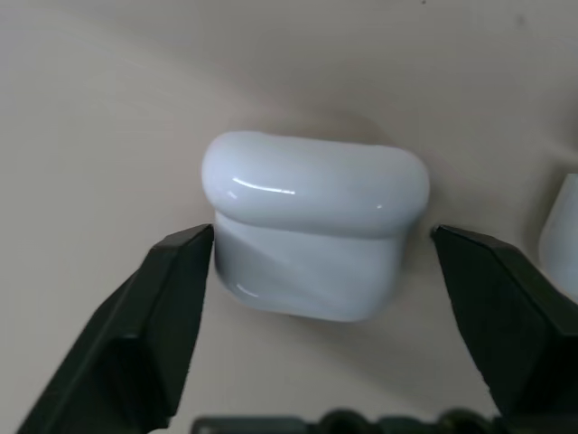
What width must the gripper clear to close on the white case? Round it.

5 centimetres

